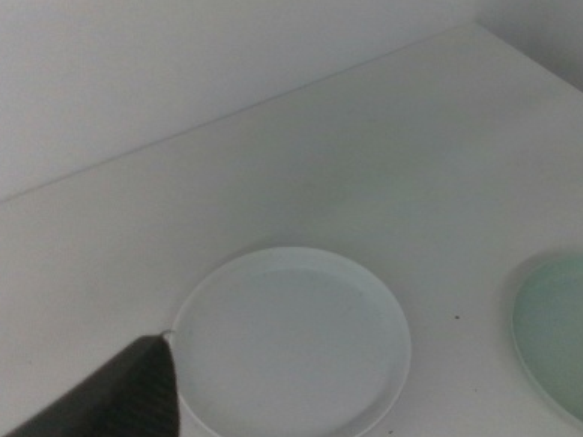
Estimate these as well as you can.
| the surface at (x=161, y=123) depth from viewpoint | 0.724 meters |
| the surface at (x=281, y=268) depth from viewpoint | 0.619 meters |
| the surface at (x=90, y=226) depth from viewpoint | 0.657 meters |
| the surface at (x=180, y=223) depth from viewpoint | 0.660 meters |
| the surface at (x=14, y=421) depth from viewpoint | 0.526 meters |
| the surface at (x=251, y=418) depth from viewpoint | 0.518 meters |
